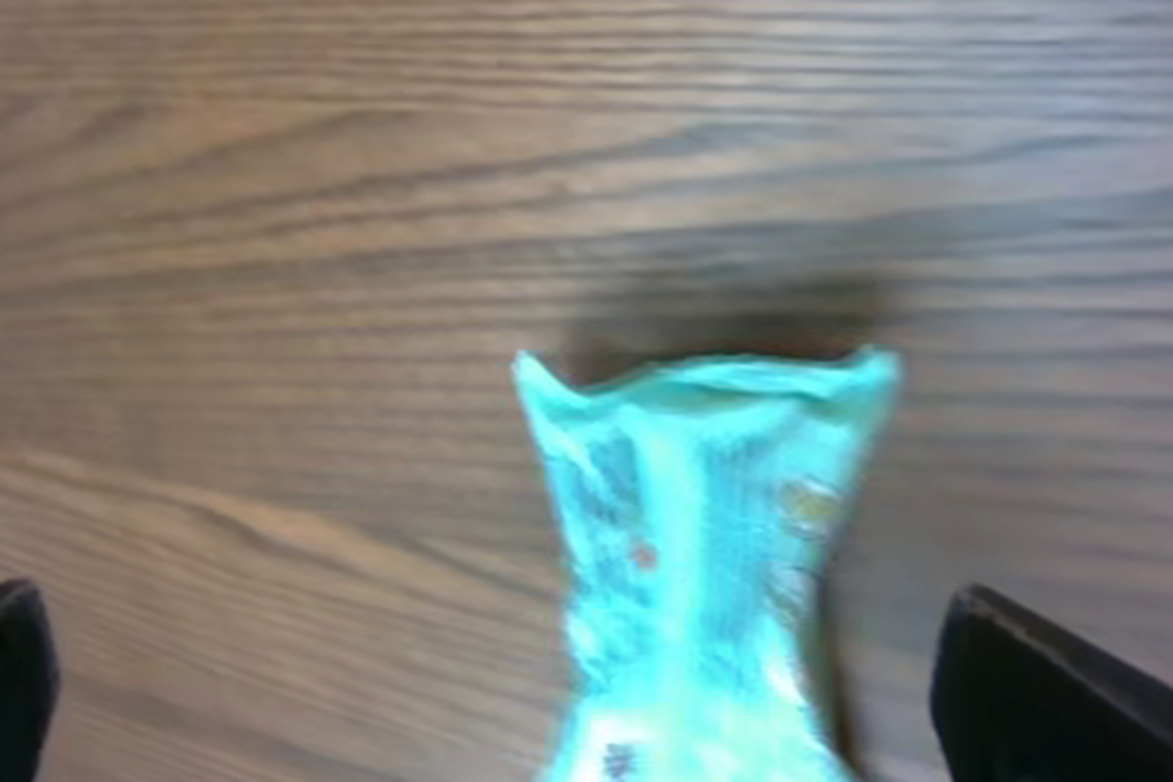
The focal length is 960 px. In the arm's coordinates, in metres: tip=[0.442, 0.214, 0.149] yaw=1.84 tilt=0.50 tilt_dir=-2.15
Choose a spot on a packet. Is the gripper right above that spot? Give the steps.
Packet: pixel (712, 586)
Going straight down, the gripper lands at: (678, 414)
Error right in the image ≈ 0.008 m
Error up in the image ≈ -0.039 m
Image right, in the arm's axes = (cos(yaw), sin(yaw)) = (cos(1.84), sin(1.84)) = (-0.266, 0.964)
Image up, in the arm's axes = (-sin(yaw), cos(yaw)) = (-0.964, -0.266)
Move = error right × image right + error up × image up = 0.008 × (-0.266, 0.964) + (-0.039) × (-0.964, -0.266) = (0.035, 0.018) m
New position = tip + move = (0.442, 0.214) + (0.035, 0.018) = (0.477, 0.232) m
Length of the move = √(0.035² + 0.018²) = 0.039 m
Lined up (within 0.02 m)? 0.039 ≥ 0.02, so no
